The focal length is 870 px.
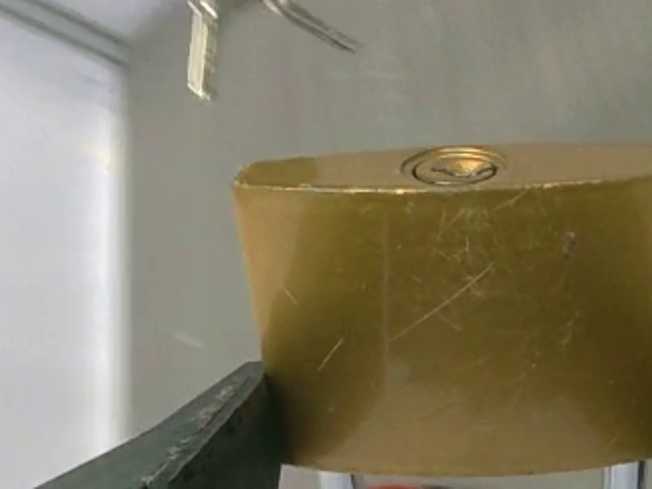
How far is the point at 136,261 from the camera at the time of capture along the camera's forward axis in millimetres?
868

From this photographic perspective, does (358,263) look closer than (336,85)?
Yes

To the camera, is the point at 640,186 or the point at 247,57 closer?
the point at 640,186

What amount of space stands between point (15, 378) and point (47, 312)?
0.247 ft

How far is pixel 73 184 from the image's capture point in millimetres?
940

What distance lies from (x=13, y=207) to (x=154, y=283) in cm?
16.0

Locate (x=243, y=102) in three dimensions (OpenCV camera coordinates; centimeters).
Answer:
(-6.9, -12.5, 80.6)

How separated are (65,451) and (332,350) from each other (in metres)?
0.735

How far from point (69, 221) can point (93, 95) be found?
16.6 cm

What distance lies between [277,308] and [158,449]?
30 mm

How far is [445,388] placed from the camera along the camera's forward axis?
12.7 centimetres

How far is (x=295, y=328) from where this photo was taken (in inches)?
5.10

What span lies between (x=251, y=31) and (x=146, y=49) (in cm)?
18.5

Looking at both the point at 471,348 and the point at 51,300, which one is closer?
the point at 471,348

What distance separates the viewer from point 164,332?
0.800 meters

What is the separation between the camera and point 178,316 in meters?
0.790

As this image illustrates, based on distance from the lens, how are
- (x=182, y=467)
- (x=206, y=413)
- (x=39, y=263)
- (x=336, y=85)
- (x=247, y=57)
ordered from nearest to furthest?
(x=182, y=467) → (x=206, y=413) → (x=336, y=85) → (x=247, y=57) → (x=39, y=263)

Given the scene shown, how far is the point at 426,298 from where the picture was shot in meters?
0.121

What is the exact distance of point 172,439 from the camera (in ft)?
0.368

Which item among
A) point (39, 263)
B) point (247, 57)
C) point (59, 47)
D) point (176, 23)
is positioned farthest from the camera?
point (59, 47)

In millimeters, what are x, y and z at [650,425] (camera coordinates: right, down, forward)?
(50, 28, 127)

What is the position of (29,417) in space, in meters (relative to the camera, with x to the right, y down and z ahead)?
(-0.251, 0.150, 0.802)

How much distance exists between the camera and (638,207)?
0.112 m
